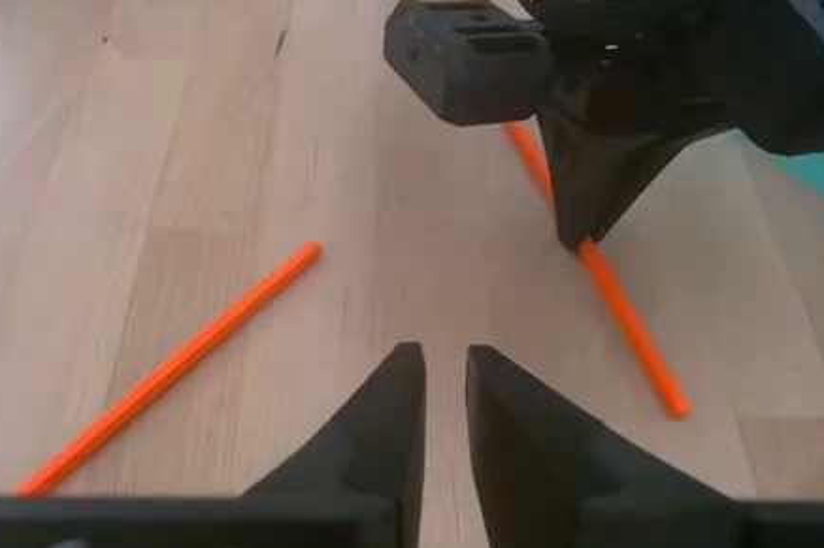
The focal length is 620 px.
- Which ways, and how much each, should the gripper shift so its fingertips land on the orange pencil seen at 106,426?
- It needs 10.8 centimeters to the left, 6.4 centimeters down and 7.9 centimeters forward.
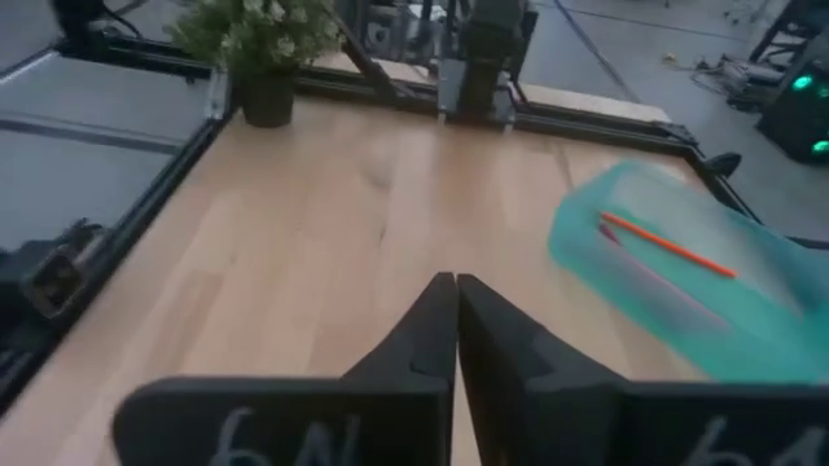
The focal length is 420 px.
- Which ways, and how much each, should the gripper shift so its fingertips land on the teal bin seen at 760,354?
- It needs 28.0 centimeters to the right, 16.3 centimeters down and 19.6 centimeters forward.
